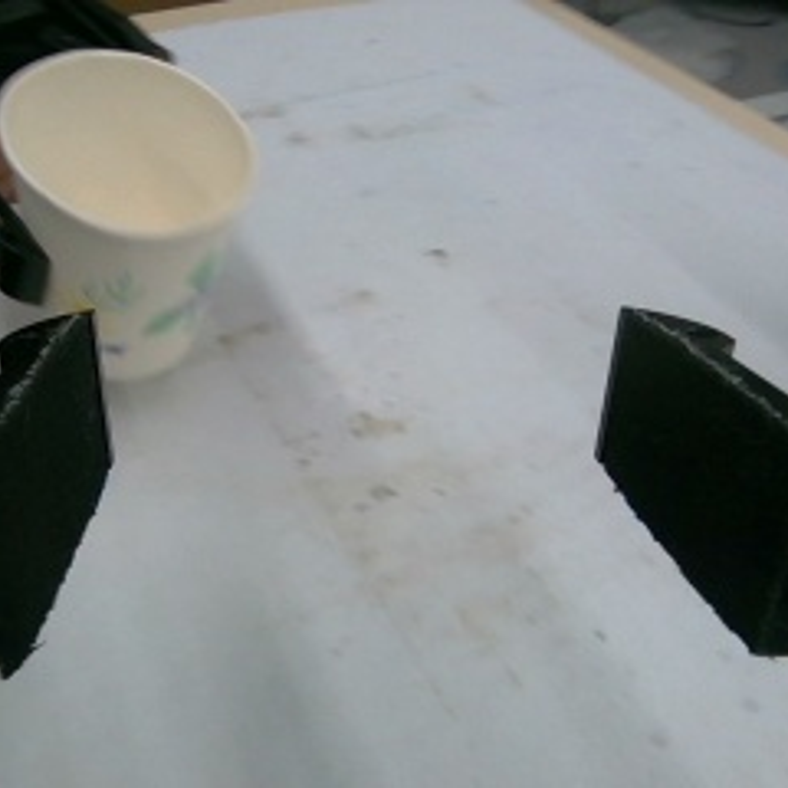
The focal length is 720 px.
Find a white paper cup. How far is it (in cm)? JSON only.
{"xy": [126, 142], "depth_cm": 22.2}
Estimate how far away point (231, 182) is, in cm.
22.3
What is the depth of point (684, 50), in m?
2.06
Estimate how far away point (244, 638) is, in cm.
22.0
